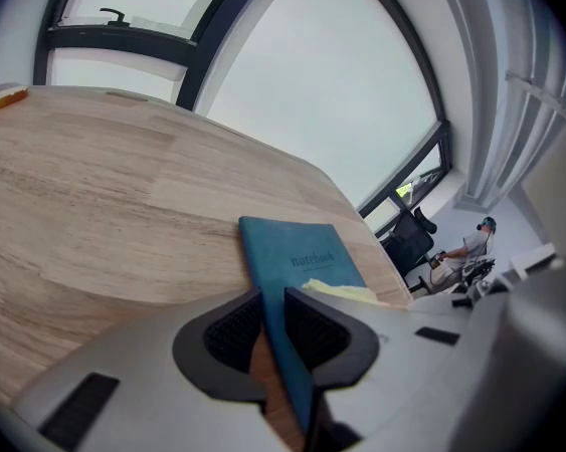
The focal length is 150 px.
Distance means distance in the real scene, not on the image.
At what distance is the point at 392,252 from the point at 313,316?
63.52 inches

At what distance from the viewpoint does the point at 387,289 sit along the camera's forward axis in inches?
9.72

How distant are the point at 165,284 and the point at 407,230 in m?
1.772

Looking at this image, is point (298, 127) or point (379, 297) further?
point (298, 127)

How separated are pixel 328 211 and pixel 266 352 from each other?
0.274 meters

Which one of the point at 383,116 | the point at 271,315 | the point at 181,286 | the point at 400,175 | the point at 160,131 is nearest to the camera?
the point at 181,286

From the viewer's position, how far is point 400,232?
132.5cm

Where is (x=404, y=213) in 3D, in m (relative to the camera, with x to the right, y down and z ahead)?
(1.289, -0.111, 1.391)

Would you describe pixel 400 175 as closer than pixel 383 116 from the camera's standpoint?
No

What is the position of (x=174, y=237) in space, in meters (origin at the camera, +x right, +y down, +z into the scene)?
(-0.083, 0.010, 0.100)

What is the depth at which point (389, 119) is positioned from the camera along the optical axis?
79.3cm

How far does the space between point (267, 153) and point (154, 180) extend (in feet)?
0.946

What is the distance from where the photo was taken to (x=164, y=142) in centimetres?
15.8

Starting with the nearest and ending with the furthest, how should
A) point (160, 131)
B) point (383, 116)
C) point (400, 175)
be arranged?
point (160, 131), point (383, 116), point (400, 175)

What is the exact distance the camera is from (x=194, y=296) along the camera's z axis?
86mm

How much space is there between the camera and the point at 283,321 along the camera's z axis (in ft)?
0.352

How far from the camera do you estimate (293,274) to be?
135 millimetres

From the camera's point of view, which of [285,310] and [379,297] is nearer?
[285,310]

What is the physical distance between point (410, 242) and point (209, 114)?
1802mm

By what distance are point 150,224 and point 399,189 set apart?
6.593ft

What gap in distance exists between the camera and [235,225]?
14.6cm

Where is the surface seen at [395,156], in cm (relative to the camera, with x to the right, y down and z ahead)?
(96.9, -57.1, 106.4)

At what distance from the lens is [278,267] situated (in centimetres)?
13.1
